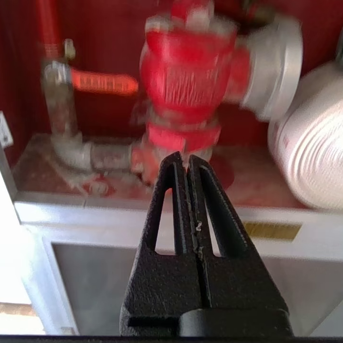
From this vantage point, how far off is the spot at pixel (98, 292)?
I'd estimate 50.9 cm.
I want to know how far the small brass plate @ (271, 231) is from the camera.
That's 39.4 cm.
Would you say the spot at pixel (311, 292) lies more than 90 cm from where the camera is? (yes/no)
No
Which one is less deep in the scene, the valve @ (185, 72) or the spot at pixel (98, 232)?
The nearer one is the valve @ (185, 72).
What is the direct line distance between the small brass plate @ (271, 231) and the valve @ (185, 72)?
~22.5 cm
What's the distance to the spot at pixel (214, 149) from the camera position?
Its depth is about 49.1 cm.
